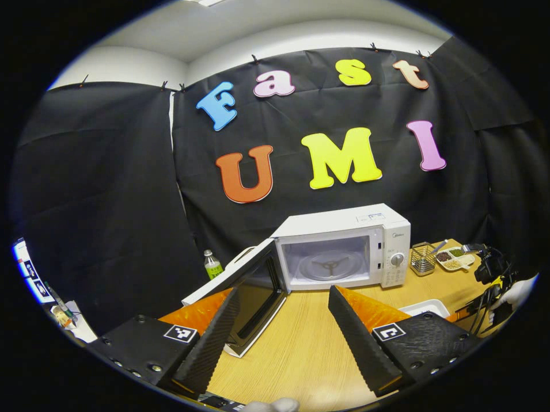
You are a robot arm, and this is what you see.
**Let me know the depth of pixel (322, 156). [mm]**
about 789mm

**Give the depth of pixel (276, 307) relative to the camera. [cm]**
about 46.0cm

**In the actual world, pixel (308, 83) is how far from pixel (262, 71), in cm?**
about 29.3cm

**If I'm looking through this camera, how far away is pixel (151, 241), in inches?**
about 28.5in

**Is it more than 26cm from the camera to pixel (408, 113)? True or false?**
true

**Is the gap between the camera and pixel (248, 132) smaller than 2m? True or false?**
true

